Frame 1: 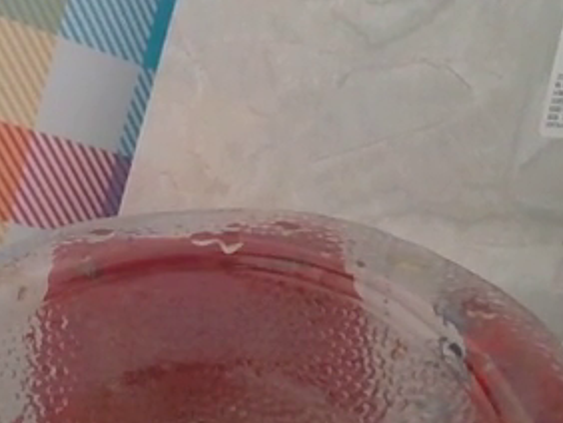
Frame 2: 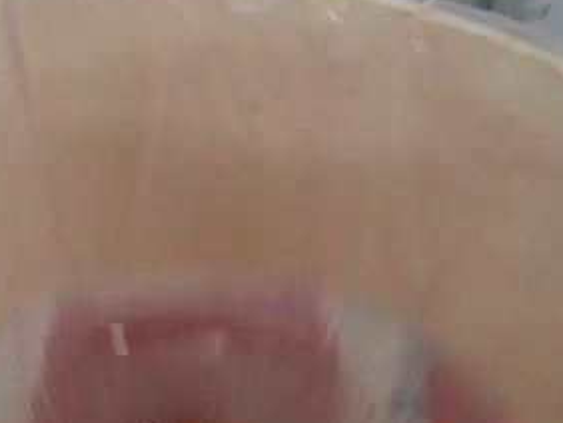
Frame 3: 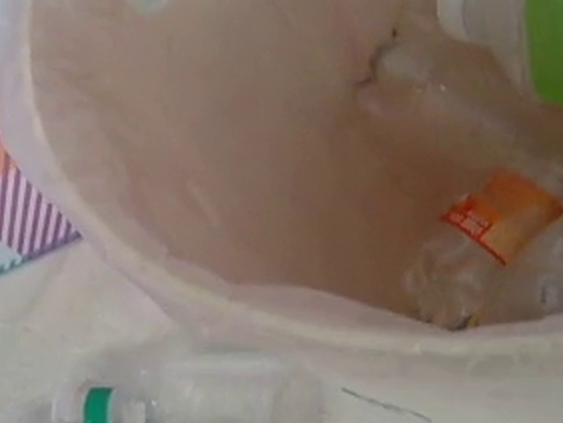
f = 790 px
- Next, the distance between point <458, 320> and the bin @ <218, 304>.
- 27.4 cm
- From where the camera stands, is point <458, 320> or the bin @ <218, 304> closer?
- The bin @ <218, 304>
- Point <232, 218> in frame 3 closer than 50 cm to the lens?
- Yes
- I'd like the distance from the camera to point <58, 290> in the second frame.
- 20.3 cm
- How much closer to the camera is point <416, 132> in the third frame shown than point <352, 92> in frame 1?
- 11.3 cm
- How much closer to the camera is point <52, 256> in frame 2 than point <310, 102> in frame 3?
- 16.6 cm
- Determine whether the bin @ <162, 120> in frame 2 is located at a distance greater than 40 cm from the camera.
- No
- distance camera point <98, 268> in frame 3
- 57.4 cm
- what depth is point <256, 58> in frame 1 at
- 56.9 cm
